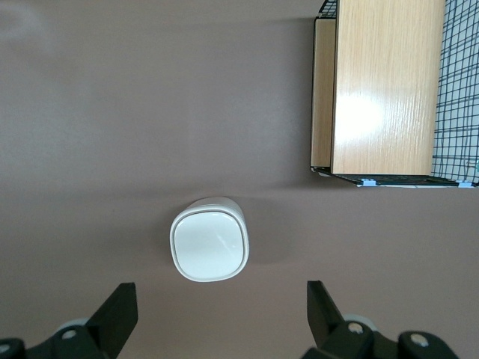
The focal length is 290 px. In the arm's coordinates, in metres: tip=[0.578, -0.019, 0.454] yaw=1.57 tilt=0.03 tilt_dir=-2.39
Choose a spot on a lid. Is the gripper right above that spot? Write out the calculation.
Lid: at (208, 243)
Spot straight below the gripper: (243, 181)
Offset right in the picture ~ -0.058 m
Offset up in the picture ~ -0.087 m
Picture right, in the arm's axes = (cos(yaw), sin(yaw)) = (cos(1.57), sin(1.57)) = (0.001, 1.000)
Picture up, in the arm's axes = (-sin(yaw), cos(yaw)) = (-1.000, 0.001)
Move = offset right * picture right + offset up * picture up = -0.058 * (0.001, 1.000) + (-0.087) * (-1.000, 0.001) = (0.087, -0.058) m
Target = tip + move = (0.578, -0.019) + (0.087, -0.058) = (0.665, -0.077) m
Length of the move = sqrt(0.087**2 + (-0.058)**2) = 0.105 m
Lined up (within 0.02 m)? 0.105 >= 0.02, so no
